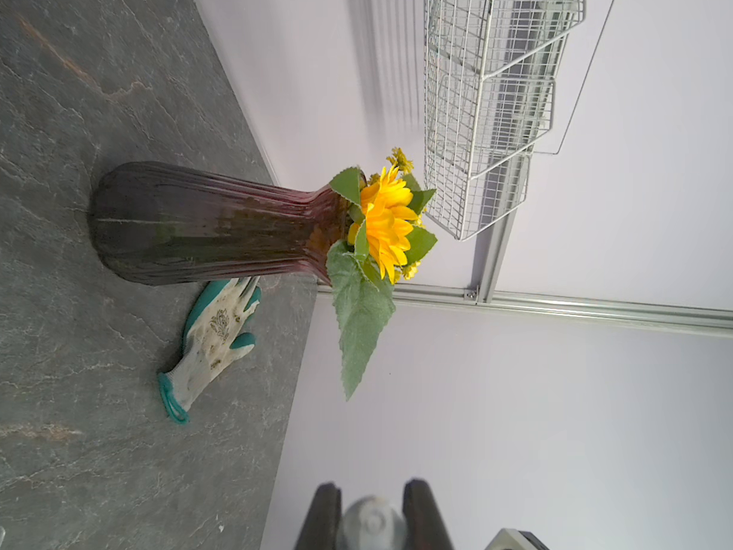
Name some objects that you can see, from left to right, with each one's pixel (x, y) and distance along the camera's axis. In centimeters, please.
- purple glass vase: [151, 223]; 32.0 cm
- white and green glove: [213, 339]; 48.6 cm
- yellow flower: [384, 202]; 26.0 cm

